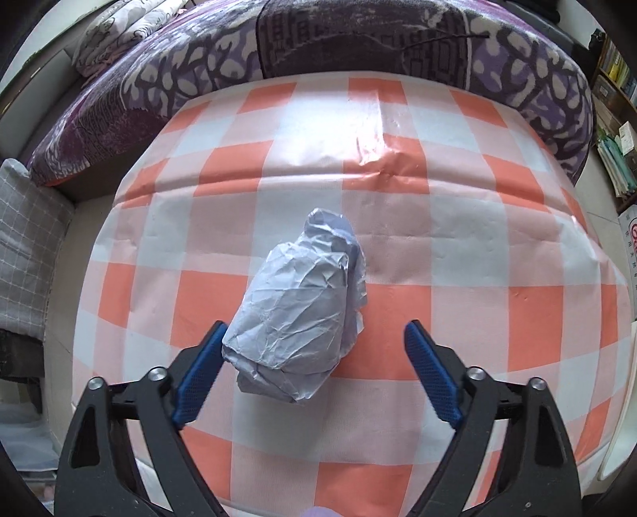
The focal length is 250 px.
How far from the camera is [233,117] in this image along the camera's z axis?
0.21m

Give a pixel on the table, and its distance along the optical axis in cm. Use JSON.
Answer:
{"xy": [457, 223], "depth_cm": 13.5}

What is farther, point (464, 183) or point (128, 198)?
point (128, 198)

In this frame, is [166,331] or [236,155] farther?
[236,155]

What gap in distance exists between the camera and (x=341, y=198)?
0.15 meters

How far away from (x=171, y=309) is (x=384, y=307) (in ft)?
0.48

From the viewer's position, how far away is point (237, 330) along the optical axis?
9.2 centimetres

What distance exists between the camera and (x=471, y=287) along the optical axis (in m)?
0.13

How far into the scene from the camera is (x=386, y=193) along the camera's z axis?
14.5cm

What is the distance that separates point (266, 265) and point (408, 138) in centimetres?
14.2

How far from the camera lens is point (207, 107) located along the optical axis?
235mm

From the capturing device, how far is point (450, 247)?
0.14 m

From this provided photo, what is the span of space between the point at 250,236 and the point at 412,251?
0.10 m

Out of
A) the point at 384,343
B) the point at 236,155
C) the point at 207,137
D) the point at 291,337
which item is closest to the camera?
the point at 291,337

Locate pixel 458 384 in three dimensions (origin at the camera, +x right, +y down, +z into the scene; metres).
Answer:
(0.047, 0.043, 0.066)

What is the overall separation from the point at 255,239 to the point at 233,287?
1.35 inches

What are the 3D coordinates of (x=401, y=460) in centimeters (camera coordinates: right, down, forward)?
(4.8, 11.7, 10.1)

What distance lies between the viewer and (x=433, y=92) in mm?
192
